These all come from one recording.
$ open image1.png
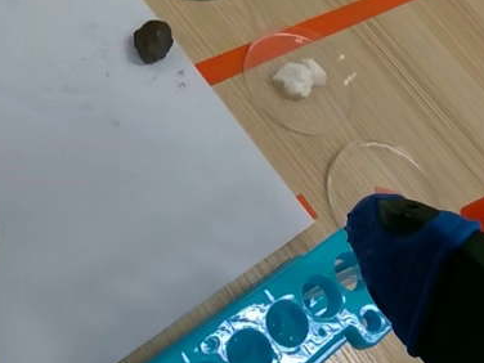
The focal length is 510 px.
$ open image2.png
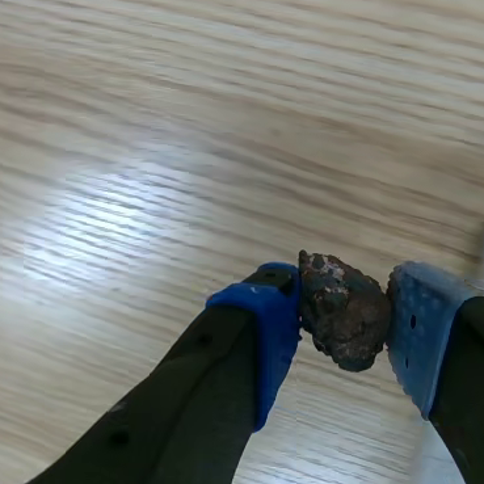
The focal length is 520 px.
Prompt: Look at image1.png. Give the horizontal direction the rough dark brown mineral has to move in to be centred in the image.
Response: right

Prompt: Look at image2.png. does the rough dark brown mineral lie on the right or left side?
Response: right

